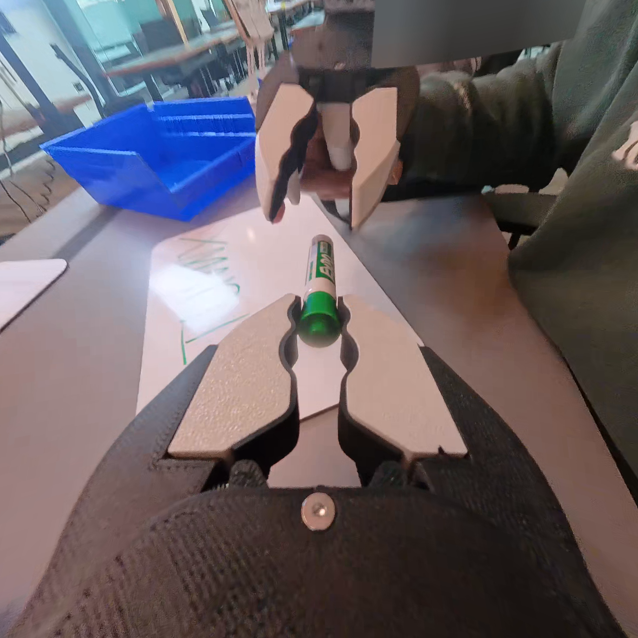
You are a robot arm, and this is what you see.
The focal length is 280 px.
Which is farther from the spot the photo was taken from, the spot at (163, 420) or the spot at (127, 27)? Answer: The spot at (127, 27)
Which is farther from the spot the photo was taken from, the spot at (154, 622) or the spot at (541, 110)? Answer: The spot at (541, 110)
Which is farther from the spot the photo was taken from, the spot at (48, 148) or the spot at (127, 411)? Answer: The spot at (48, 148)
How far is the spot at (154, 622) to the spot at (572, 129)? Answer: ~39.8 cm
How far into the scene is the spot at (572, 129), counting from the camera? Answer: ~25.7 cm
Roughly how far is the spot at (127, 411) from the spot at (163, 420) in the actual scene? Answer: ~20.5 cm
